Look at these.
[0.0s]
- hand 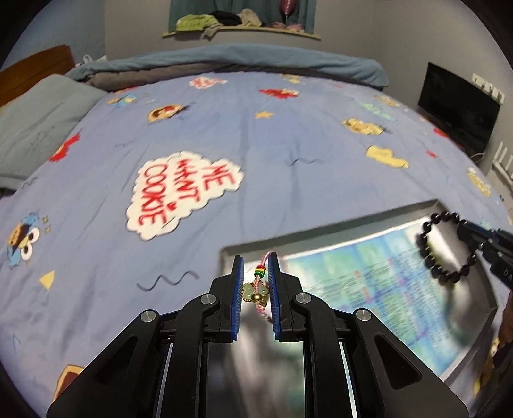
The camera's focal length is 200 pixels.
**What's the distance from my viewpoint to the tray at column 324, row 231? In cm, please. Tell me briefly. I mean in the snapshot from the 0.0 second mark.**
About 16.8 cm.

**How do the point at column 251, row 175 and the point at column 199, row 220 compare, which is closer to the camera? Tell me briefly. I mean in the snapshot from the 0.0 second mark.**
Closer: the point at column 199, row 220

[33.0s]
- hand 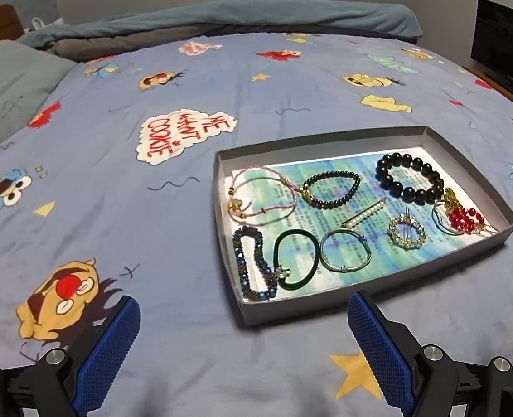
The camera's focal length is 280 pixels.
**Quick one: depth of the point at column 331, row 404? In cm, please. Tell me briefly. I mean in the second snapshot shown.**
Close to 14.7 cm.

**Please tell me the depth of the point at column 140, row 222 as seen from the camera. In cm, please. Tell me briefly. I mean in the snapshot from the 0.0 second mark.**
Maybe 19.5 cm.

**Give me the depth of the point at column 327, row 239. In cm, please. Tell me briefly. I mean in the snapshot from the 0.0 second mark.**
17.5 cm from the camera.

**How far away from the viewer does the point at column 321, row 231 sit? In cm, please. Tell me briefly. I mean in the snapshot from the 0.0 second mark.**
16.7 cm, roughly.

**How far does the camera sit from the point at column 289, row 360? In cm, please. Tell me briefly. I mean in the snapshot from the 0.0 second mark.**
Roughly 11.7 cm.

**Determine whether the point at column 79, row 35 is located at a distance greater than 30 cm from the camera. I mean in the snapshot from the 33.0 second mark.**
Yep

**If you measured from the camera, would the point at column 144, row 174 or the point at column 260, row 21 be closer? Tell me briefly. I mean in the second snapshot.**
The point at column 144, row 174, it seems.

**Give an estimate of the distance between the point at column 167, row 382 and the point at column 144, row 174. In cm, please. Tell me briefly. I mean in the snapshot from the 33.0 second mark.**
My estimate is 24.8 cm.

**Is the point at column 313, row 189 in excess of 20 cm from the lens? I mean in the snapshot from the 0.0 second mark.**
Yep

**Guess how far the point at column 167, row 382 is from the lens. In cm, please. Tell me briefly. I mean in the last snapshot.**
It's 15.3 cm away.

